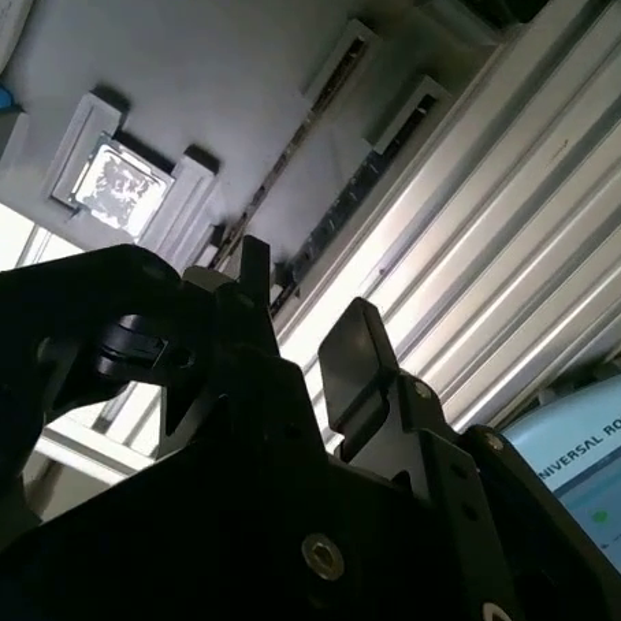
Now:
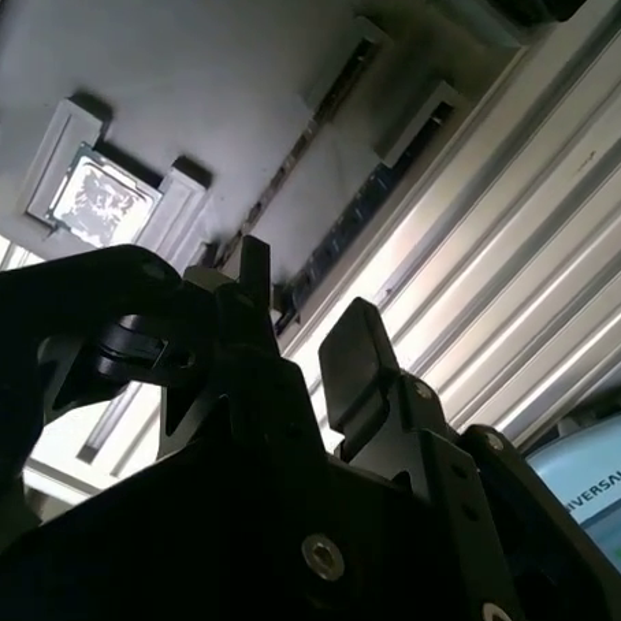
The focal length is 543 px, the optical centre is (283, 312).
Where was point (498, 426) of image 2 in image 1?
[485, 400]
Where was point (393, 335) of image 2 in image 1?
[386, 313]
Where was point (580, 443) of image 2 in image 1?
[558, 411]
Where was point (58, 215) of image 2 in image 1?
[79, 198]
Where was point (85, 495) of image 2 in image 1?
[99, 464]
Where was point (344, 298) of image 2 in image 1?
[341, 277]
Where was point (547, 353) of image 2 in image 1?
[528, 328]
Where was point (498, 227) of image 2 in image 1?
[481, 210]
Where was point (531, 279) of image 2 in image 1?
[512, 259]
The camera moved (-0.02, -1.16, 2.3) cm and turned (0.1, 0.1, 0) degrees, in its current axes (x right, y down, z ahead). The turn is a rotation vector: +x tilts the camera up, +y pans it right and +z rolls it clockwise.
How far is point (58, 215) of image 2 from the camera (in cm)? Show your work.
Same point in image 1: (79, 198)
Lens distortion: small
Without the rotation = (79, 198) rotated by (-0.1, -0.1, 0) degrees = (78, 199)
Parallax in x = 78 - 58 = 20 px
Pixels from centre = 78 - 283 = -205 px
Depth = (focal length * move right - pixels from centre * move ahead) / parallax = (543 * (-0.02) - (-205) * 2.3) / 20 = (-10.86 - (-471.5)) / 20 = 460.64 / 20 = 23.0 cm
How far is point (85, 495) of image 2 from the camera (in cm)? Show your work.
Same point in image 1: (99, 464)
Lens distortion: small
Without the rotation = (99, 464) rotated by (-0.1, -0.1, 0) degrees = (98, 465)
Parallax in y = 465 - 495 = -30 px
Pixels from centre = 465 - 312 = 153 px
Depth = (focal length * move down - pixels from centre * move ahead) / parallax = (543 * (-1.16) - 153 * 2.3) / (-30) = (-629.88 - 351.9) / (-30) = -981.78 / (-30) = 32.7 cm
